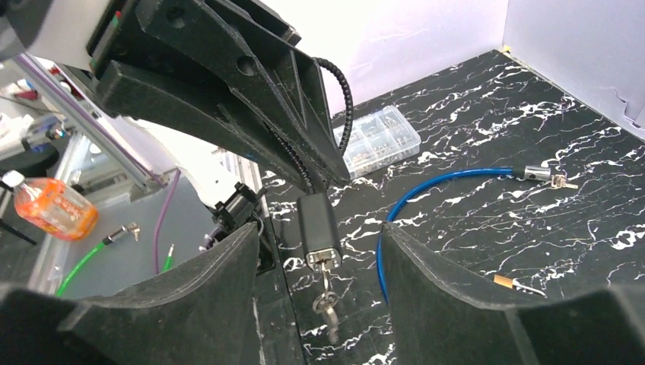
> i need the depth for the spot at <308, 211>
I'd say 6.6 in.
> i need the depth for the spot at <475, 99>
I'd say 30.6 in.
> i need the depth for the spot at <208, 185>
I'd say 21.0 in.
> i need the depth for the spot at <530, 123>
I'd say 27.2 in.
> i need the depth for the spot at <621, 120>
I'd say 25.1 in.
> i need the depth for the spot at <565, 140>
I'd say 25.3 in.
